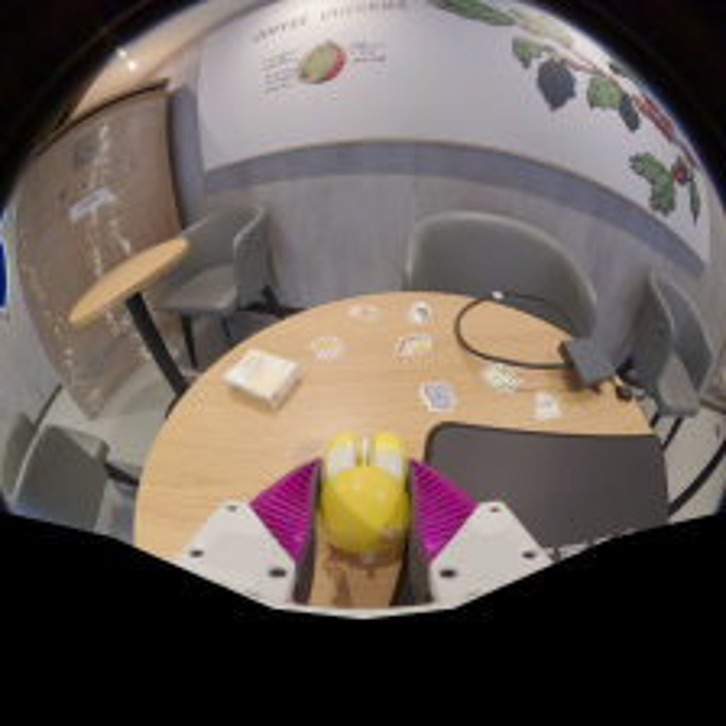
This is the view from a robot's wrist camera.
1. I'd like the distance from the camera to the yellow mouse near (361, 497).
4.9 inches
2. How far from the camera would you say pixel (325, 377) is?
11.2 inches
3. What depth would a depth sensor at the camera report for the round wooden table near (293, 455)?
8.7 inches
4. Where along the depth axis is the black mouse mat near (559, 474), counting from the camera?
7.1 inches
5. How far off is the yellow mouse near (361, 497) from the black mouse mat near (559, 474)?
7.0 inches
